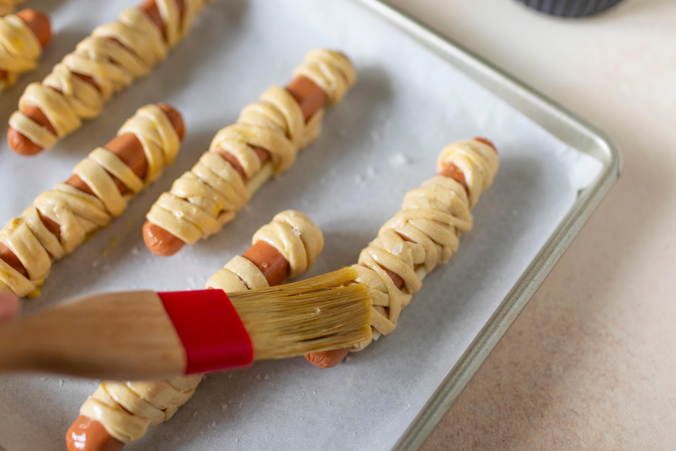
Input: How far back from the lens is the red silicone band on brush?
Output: The red silicone band on brush is at a depth of 25.8 centimetres.
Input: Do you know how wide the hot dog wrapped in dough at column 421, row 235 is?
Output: The span of the hot dog wrapped in dough at column 421, row 235 from edge to edge is 3.2 centimetres.
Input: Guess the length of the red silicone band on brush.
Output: A ruler laid along the red silicone band on brush would read about 3.7 centimetres.
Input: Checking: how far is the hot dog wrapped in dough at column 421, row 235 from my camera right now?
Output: The camera is separated from the hot dog wrapped in dough at column 421, row 235 by 32.6 centimetres.
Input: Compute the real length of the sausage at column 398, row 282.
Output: Judging from the image, the sausage at column 398, row 282 is about 12.2 centimetres long.
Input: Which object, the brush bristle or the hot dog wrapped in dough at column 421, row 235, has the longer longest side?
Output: Of the brush bristle and the hot dog wrapped in dough at column 421, row 235, the one you would call bigger is the hot dog wrapped in dough.
